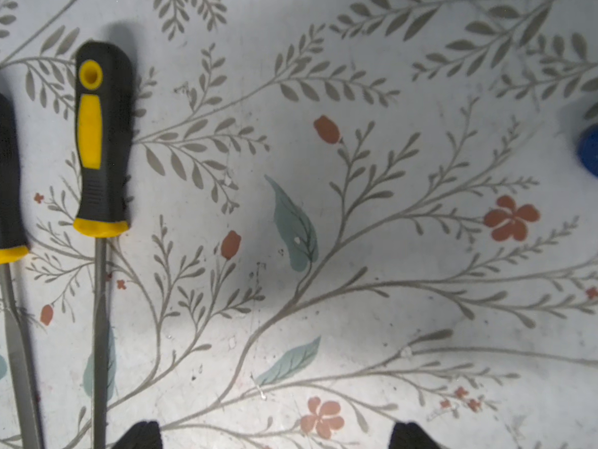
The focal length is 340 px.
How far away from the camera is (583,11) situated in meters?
0.110

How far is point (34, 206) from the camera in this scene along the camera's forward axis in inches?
5.37

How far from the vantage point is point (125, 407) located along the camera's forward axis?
0.136 meters

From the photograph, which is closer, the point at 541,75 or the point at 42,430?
the point at 541,75

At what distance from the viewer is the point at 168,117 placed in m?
0.127

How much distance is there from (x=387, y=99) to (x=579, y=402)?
11.4 cm

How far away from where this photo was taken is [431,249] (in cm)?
11.9

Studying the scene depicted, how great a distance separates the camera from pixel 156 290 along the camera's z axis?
131 millimetres

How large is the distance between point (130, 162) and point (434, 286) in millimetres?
120

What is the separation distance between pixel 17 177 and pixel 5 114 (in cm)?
2.3

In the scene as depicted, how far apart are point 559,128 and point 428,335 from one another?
7.3 cm

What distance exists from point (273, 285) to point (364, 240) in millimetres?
37

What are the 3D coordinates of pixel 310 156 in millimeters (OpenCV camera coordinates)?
(3, -22, 122)

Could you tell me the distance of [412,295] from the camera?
0.120m

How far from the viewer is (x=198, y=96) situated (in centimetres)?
12.5

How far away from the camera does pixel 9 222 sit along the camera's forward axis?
129mm

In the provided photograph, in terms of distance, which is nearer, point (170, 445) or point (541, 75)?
point (541, 75)

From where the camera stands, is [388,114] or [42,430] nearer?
[388,114]

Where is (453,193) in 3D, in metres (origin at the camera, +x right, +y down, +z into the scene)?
(0.051, -0.009, 0.117)

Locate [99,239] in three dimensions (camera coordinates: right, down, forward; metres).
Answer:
(-0.077, 0.005, 0.127)
